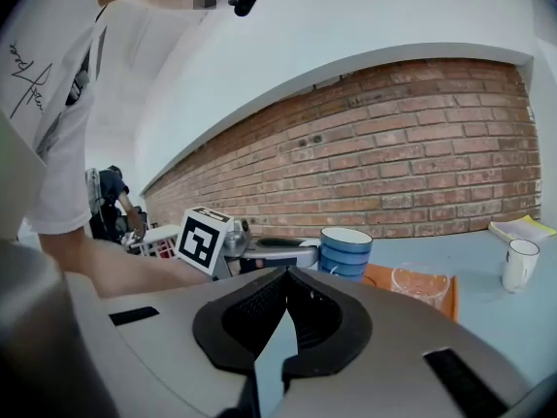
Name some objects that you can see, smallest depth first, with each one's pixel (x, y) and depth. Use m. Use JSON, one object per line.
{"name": "white fiducial marker cube", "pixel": [204, 230], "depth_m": 0.161}
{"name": "blue striped bowl", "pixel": [344, 252], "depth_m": 0.170}

